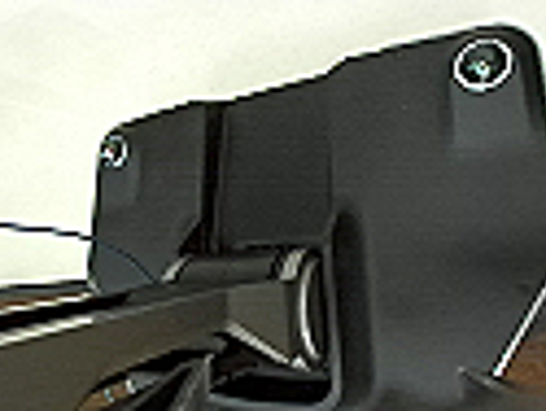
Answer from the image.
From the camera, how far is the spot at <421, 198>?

Roughly 16.2 in.

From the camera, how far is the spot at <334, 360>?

Roughly 15.5 in.

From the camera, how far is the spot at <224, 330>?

Roughly 12.1 in.

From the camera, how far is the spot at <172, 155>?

Roughly 23.5 in.

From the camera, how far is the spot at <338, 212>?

Roughly 17.5 in.

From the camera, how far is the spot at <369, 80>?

Roughly 18.0 in.

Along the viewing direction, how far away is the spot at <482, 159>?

That's 15.5 in.

